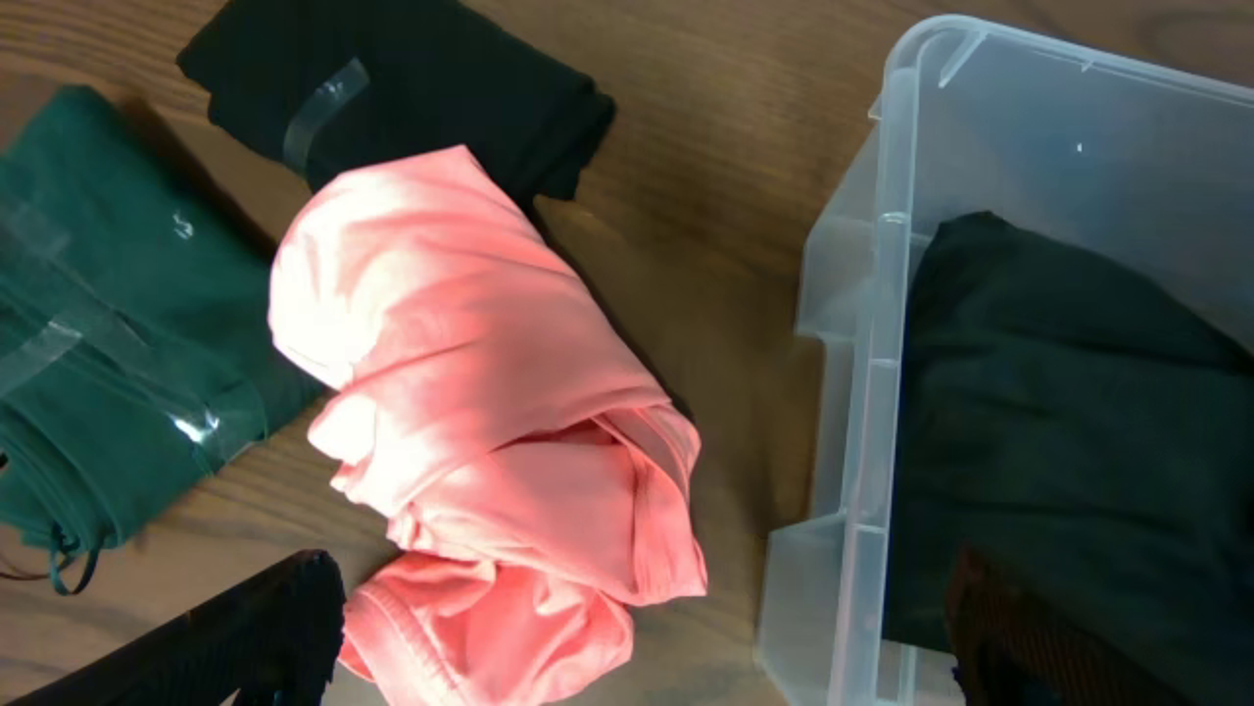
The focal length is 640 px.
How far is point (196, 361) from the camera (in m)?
0.263
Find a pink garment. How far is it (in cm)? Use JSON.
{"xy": [502, 428], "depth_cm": 24.6}
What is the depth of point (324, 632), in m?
0.091
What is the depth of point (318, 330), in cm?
26.5
